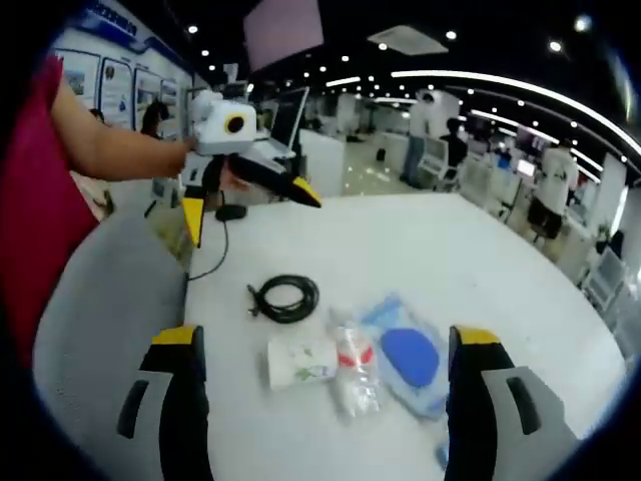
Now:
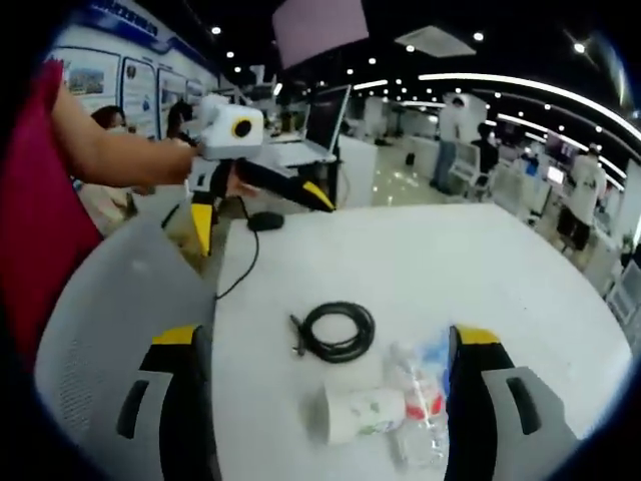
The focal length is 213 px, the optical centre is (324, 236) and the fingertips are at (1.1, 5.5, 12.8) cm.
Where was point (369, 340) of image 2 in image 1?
[313, 305]
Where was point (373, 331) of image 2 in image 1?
[317, 297]
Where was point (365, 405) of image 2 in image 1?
[300, 350]
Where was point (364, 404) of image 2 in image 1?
[299, 349]
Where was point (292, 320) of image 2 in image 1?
[249, 289]
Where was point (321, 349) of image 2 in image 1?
[271, 311]
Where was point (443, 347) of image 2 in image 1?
[380, 313]
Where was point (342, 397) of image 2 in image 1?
[280, 341]
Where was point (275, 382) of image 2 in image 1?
[232, 338]
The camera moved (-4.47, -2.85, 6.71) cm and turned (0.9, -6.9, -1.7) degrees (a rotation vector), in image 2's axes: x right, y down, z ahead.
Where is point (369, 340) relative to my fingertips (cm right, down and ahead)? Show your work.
Match in image 1: (313, 305)
Lens distortion: too large to triangulate
Depth ≈ 27.0 cm
Right of the camera ≈ 6.4 cm
Down from the camera ≈ 14.6 cm
Offset = (right, down, depth) − fingertips = (6.4, 14.6, 27.0) − (1.1, 5.5, 12.8) = (5.3, 9.1, 14.2) cm
Between the fingers? no
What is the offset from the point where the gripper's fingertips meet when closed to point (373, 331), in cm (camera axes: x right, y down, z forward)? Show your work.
Match in image 1: (317, 297)
Lens distortion: too large to triangulate
Depth ≈ 28.4 cm
Right of the camera ≈ 7.1 cm
Down from the camera ≈ 13.8 cm
Offset = (right, down, depth) − fingertips = (7.1, 13.8, 28.4) − (1.1, 5.5, 12.8) = (6.0, 8.3, 15.6) cm
Between the fingers? no
